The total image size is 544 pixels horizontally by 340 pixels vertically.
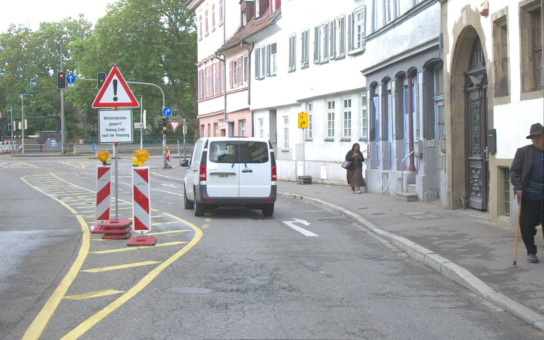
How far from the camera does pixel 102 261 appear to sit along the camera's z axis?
13.6 m

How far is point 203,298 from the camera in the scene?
33.8ft

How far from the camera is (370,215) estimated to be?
22.0 m

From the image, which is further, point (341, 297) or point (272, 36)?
point (272, 36)

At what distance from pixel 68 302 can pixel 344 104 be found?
2905 cm

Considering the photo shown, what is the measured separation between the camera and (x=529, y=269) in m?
11.8

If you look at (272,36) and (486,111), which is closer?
(486,111)

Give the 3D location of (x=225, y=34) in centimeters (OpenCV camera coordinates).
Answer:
(-273, -796, 5882)

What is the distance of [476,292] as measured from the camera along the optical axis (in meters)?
10.8

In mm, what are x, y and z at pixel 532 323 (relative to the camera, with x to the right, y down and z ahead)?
(2369, 1408, 8779)

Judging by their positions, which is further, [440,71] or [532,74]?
[440,71]

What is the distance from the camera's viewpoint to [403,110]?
2711 centimetres

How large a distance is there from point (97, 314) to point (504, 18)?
10.3m

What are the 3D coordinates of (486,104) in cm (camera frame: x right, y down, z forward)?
(436, -125, 1960)

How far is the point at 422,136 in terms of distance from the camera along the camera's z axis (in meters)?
25.7

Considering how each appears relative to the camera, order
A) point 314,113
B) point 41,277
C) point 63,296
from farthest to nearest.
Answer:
point 314,113 > point 41,277 > point 63,296

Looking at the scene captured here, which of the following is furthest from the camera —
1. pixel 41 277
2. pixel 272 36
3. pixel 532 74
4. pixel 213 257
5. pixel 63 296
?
pixel 272 36

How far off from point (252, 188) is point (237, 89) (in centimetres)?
3429

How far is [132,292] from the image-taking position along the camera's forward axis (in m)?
10.6

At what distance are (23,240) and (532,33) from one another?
369 inches

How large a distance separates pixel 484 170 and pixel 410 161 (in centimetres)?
710

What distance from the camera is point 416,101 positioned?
25.5m

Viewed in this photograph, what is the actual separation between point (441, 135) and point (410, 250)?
8.94 m
